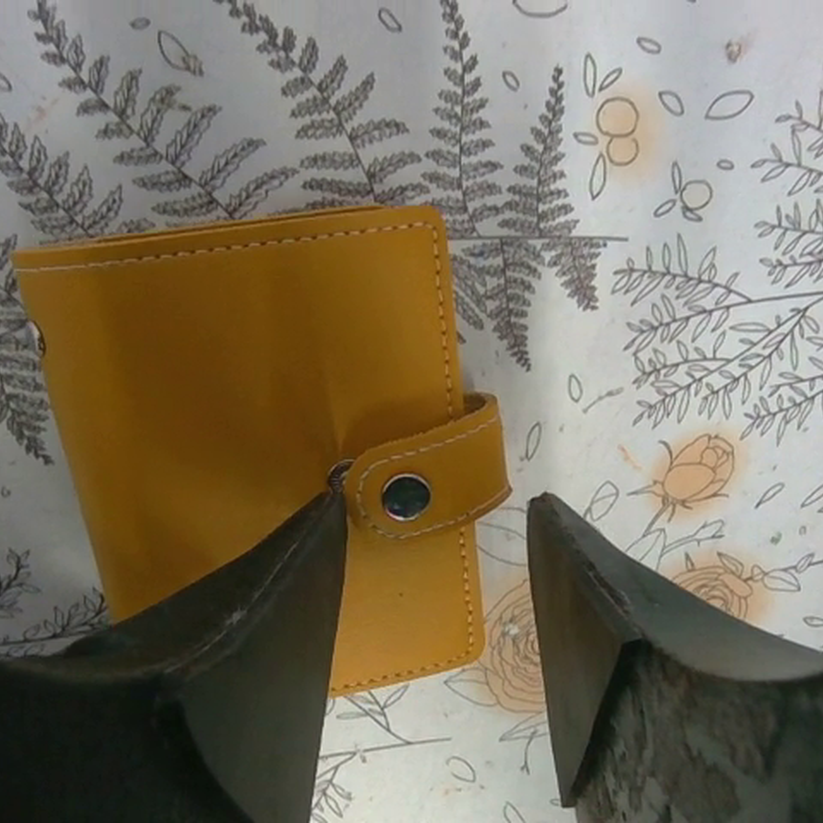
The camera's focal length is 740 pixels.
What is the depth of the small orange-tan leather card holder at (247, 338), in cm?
14.8
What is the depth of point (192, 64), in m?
0.14
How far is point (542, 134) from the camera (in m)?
0.15
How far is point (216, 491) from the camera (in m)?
0.14
